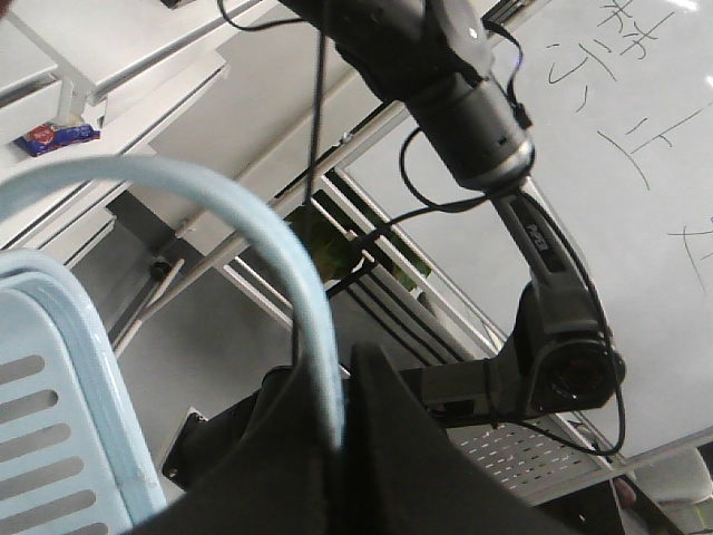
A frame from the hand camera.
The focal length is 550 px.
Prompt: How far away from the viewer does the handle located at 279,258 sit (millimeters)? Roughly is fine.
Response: 87

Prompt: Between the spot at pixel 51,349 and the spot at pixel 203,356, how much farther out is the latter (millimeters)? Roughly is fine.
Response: 1374

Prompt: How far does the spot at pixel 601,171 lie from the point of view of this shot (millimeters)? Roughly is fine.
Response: 1107

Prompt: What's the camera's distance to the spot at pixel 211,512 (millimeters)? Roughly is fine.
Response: 61

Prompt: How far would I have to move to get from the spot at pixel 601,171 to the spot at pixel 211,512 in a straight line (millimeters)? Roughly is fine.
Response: 1184

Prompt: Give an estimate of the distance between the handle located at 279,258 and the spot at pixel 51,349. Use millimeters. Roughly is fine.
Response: 221

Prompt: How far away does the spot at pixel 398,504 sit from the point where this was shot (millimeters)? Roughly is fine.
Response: 64

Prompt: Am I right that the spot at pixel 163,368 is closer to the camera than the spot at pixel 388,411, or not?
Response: no

